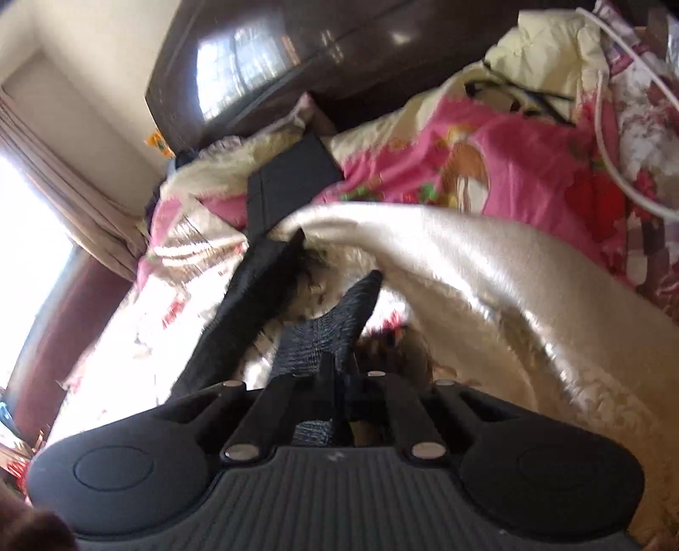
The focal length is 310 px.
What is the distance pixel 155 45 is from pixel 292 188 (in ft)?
3.849

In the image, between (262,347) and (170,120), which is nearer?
(262,347)

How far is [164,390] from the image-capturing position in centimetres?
40.0

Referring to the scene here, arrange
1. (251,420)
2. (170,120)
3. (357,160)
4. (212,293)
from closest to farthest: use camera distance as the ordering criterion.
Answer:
(251,420) < (357,160) < (212,293) < (170,120)

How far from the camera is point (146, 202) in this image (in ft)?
6.352

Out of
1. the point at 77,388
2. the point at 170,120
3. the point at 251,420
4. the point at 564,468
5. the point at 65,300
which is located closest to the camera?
the point at 564,468

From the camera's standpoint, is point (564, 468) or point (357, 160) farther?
point (357, 160)

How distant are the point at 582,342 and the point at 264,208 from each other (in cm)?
45.1

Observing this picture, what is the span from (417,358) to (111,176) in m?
2.430

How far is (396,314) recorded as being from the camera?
19.2cm

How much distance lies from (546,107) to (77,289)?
7.923 feet

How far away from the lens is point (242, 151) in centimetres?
65.5

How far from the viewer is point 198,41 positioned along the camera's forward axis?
61.5 centimetres

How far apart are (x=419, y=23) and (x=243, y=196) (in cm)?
43.2

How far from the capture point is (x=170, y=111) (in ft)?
3.244

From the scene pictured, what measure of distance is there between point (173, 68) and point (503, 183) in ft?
3.635

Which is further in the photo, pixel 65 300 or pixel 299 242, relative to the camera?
pixel 65 300

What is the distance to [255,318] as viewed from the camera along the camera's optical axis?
0.315m

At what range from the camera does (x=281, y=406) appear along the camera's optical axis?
0.074 m

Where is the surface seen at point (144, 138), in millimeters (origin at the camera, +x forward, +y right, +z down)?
(1645, -1261, -961)

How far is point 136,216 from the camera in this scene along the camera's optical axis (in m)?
1.901

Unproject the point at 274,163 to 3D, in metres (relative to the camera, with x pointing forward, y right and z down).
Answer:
(0.554, -0.113, -0.224)

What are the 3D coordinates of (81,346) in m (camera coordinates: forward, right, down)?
(1.614, -1.733, 0.432)
